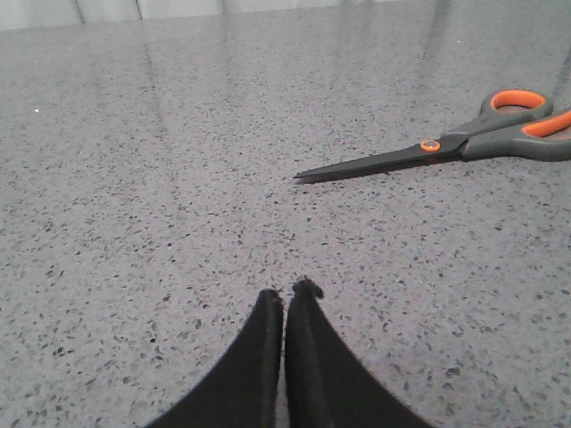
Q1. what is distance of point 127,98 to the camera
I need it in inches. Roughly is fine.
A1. 14 in

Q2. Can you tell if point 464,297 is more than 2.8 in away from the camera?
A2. Yes

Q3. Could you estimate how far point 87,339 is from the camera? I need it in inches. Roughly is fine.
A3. 7 in

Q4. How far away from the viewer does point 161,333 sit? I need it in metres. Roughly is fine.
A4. 0.17 m

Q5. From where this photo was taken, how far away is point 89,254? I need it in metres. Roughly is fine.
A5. 0.20 m

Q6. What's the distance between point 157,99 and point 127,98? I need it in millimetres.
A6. 26 mm

